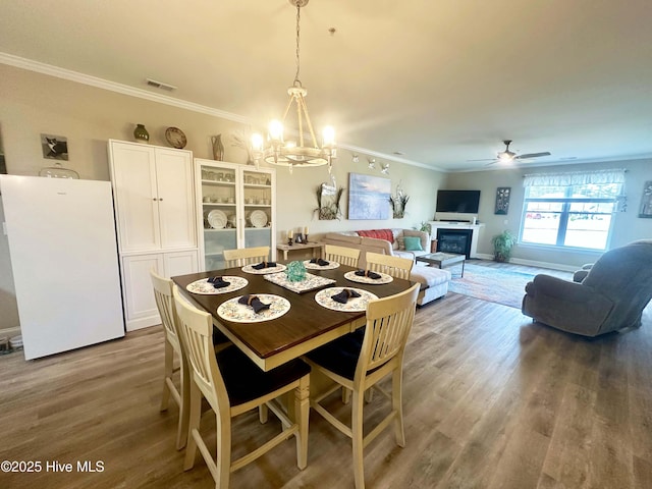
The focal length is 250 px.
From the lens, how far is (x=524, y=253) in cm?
675

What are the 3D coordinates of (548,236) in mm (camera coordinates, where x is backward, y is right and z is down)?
(-6387, 5577, -191)

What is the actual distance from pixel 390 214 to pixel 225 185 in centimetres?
418

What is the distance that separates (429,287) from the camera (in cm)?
365

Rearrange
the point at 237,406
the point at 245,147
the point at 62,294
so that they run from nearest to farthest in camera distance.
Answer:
the point at 237,406 < the point at 62,294 < the point at 245,147

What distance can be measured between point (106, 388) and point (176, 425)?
0.76m

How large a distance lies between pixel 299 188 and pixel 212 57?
2440mm

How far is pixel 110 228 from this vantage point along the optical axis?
247 cm

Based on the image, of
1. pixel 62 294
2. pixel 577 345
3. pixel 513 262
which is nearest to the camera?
pixel 62 294

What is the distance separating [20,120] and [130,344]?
7.56ft

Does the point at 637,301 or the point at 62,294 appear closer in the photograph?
the point at 62,294

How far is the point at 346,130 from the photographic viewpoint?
4.05 meters

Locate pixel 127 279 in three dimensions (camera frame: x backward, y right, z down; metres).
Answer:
(-2.69, -2.09, 0.37)

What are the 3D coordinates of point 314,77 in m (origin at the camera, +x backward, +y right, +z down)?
(-2.43, -0.11, -1.59)

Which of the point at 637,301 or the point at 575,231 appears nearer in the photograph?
the point at 637,301

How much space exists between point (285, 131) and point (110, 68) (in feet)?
7.08

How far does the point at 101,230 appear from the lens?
2422 millimetres

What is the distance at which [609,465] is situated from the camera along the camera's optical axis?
1.46m

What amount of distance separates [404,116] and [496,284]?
3645 mm

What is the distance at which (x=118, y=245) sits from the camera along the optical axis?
263 cm

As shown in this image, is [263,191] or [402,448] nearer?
[402,448]

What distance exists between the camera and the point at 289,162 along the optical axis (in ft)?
6.73

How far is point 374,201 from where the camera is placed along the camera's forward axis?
5.83 meters
